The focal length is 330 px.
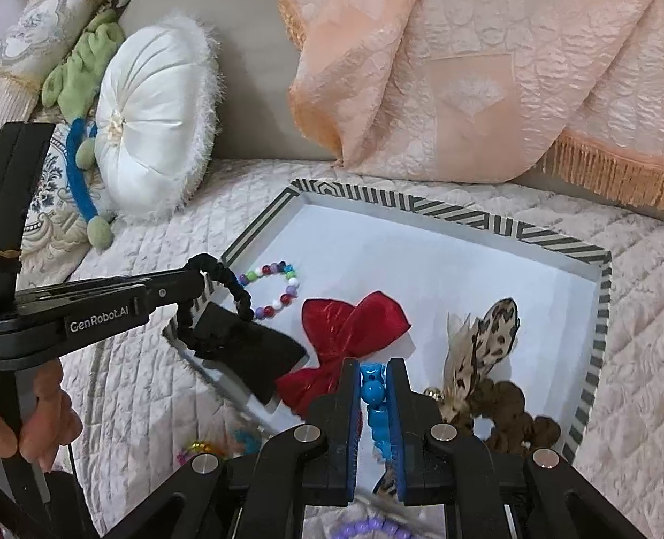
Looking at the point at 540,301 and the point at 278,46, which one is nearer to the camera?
the point at 540,301

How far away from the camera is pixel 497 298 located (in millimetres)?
236

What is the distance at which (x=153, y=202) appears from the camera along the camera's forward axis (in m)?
0.489

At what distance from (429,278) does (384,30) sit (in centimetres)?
25.0

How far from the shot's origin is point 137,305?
13.6cm

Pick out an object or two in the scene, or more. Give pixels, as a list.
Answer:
- glossy blue bead bracelet (375, 395)

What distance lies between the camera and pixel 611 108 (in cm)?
18.0

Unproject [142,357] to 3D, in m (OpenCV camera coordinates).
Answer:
(-0.221, 0.098, 0.326)

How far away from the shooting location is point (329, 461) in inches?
2.61

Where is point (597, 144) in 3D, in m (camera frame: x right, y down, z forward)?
(0.233, -0.118, 0.209)

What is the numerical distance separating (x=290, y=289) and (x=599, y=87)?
338 mm

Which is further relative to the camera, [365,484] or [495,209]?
[495,209]

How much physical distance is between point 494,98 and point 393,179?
0.167 meters

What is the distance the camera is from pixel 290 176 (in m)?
0.482

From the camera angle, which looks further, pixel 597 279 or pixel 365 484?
pixel 597 279

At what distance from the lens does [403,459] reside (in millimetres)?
65

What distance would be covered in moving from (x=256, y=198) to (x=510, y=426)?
419mm

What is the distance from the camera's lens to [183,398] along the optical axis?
27.3 cm
